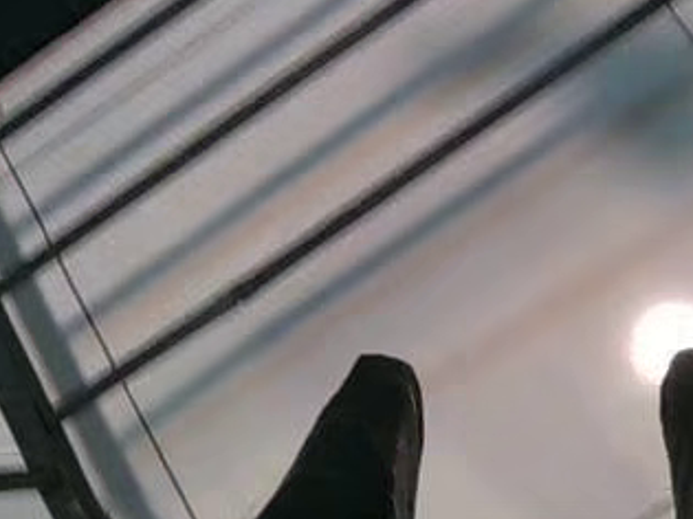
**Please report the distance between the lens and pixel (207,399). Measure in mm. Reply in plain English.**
In camera coordinates, pixel (207,399) has a depth of 712 millimetres.

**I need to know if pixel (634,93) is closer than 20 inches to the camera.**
nope

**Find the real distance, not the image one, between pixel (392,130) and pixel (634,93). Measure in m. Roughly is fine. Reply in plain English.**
As the crow flies, pixel (392,130) to pixel (634,93) is 0.19 metres.

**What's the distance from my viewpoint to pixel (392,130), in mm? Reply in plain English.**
In this image, the depth of pixel (392,130) is roughly 704 millimetres.

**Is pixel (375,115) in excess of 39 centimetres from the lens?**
yep

